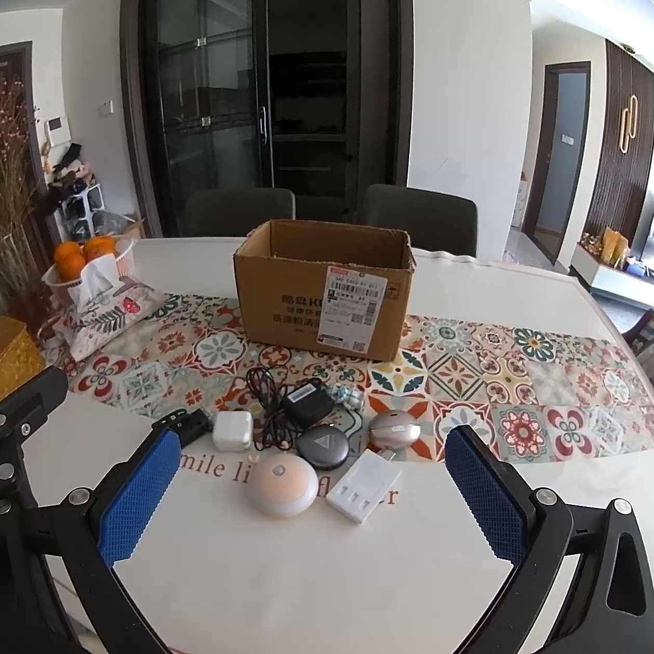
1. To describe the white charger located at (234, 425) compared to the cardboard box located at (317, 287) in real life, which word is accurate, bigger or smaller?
Smaller
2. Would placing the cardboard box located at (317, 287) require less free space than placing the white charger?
No
